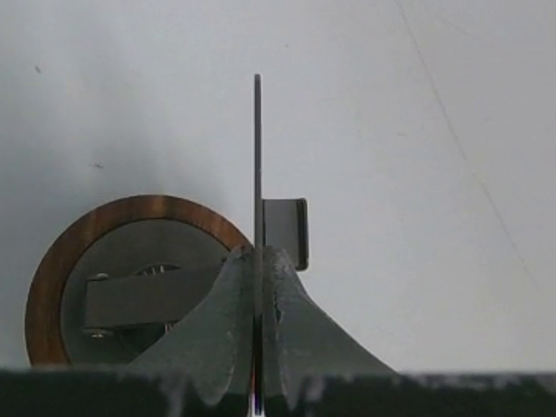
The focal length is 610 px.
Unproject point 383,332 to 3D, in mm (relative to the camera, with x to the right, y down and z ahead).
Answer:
(49, 57, 284)

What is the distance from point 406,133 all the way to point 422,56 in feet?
0.143

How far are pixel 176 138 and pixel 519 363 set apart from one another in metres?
0.200

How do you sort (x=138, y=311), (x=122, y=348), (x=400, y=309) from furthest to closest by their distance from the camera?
(x=400, y=309)
(x=122, y=348)
(x=138, y=311)

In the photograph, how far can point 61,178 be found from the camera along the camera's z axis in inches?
9.91

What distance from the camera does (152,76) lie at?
0.880ft

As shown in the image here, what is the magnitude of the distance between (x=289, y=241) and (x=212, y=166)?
0.087 m

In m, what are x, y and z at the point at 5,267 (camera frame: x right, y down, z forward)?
(-0.109, 0.024, 0.241)

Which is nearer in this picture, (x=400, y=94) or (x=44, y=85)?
(x=44, y=85)

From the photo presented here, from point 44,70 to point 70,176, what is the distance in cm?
4.8

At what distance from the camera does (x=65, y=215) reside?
0.821 ft

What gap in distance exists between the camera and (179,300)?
187 mm

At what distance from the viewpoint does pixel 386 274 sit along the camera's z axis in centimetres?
28.8

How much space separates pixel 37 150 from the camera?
250mm

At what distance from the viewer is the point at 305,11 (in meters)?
0.294

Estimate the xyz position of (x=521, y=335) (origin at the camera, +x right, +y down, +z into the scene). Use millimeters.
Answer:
(121, 63, 305)

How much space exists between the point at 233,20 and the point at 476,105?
0.440 ft

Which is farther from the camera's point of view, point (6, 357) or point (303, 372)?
point (6, 357)

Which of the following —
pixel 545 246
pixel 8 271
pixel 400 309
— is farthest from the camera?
pixel 545 246

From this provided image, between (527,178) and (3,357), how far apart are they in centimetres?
26.3

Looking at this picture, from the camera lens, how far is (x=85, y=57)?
0.856ft

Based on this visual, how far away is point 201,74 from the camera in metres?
0.275
